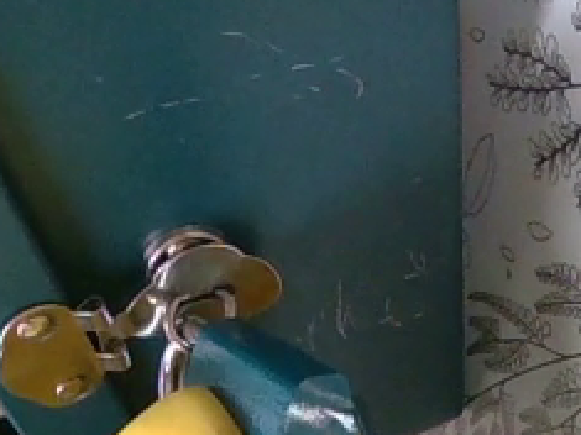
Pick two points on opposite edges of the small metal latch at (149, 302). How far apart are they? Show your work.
True size ≈ 3.6 cm
Opposite edges: (1, 374), (251, 254)
Size in the image = sqrt((251 - 1)^2 + (374 - 254)^2) = 277 px
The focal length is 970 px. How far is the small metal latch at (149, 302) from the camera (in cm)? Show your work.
Depth = focal length * true size / size in the image = 970 * 3.6 / 277 = 12.6 cm
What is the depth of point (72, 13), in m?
0.102
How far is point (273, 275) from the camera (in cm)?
13.8
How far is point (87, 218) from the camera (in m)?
0.120
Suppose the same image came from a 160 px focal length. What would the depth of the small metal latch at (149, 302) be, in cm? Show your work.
Depth = focal length * true size / size in the image = 160 * 3.6 / 277 = 2.1 cm
